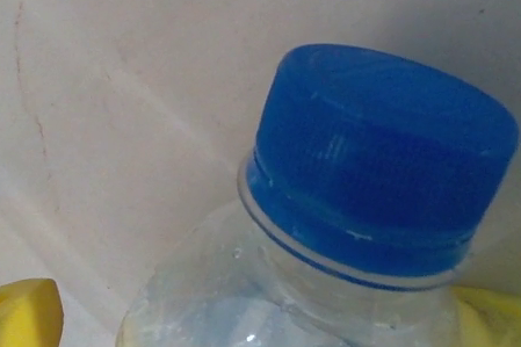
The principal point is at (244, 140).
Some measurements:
**in camera coordinates (x right, y down, z forward), what is the position of the blue-capped bottle? use centimetres.**
[1.0, 2.8, 7.7]

